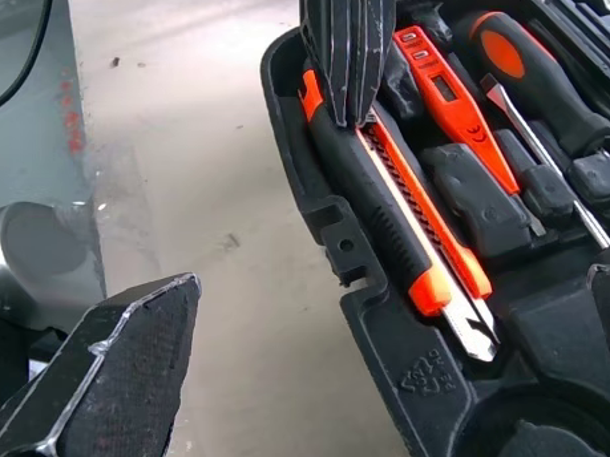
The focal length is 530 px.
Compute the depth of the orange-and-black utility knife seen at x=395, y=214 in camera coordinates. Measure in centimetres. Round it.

That's 18 centimetres.

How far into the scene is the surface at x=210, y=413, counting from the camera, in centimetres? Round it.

18 centimetres or so.

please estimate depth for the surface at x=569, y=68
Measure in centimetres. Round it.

About 22 centimetres.

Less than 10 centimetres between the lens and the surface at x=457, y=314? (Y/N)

N.

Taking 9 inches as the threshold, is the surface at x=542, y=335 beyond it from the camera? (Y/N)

N.

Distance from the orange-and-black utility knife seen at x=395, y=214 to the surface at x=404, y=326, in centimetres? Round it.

Best guess: 4 centimetres.

